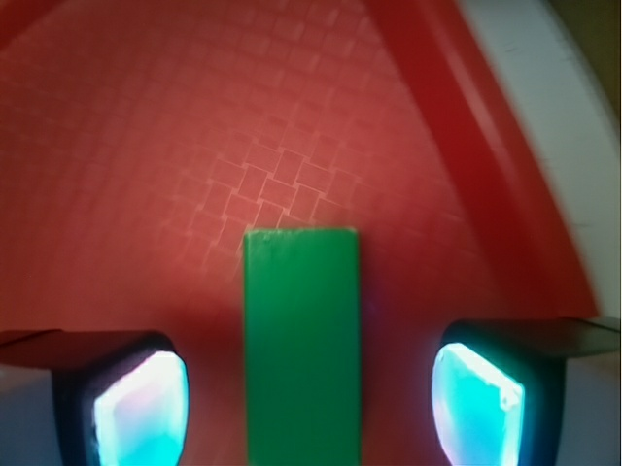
How distant is pixel (275, 387) from pixel (614, 276)? I need it in inches. Answer: 4.6
How far away from the viewer does pixel (277, 154) sit? I need it in inches. Answer: 4.0
depth from camera for pixel (614, 276)
I need it in inches. Answer: 3.8
What's the distance to pixel (615, 141) from the camera position? I need it in inches. Answer: 3.8
what is distance between pixel (418, 272) and pixel (277, 154)
I need it in inches. Answer: 2.3
